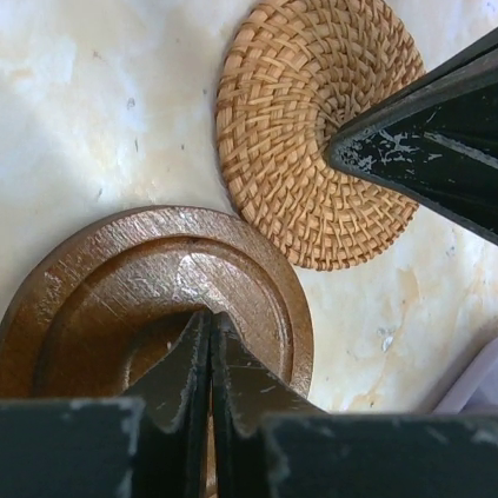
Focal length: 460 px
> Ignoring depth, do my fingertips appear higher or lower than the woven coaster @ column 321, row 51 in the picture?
lower
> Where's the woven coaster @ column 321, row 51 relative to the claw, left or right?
right
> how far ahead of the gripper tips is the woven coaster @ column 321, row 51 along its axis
about 8.2 cm
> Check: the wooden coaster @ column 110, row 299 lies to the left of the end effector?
yes
